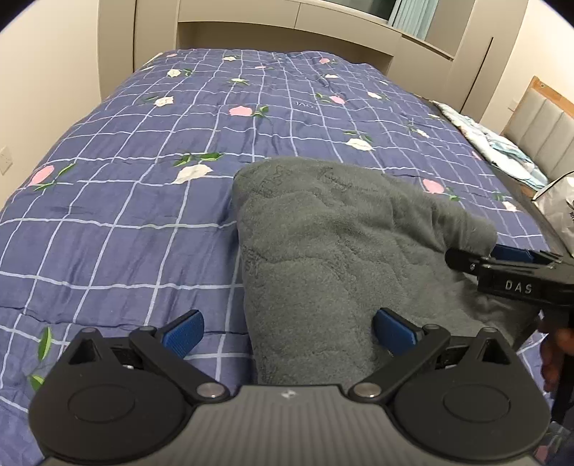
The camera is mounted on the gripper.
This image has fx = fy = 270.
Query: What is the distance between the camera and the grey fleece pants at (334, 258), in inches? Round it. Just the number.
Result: 6
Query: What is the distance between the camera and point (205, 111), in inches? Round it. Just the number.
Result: 17
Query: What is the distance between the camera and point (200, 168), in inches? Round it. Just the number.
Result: 12
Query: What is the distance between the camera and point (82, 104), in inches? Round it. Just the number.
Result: 44
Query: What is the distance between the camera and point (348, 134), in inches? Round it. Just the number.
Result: 18
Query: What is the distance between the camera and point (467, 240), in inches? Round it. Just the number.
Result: 8
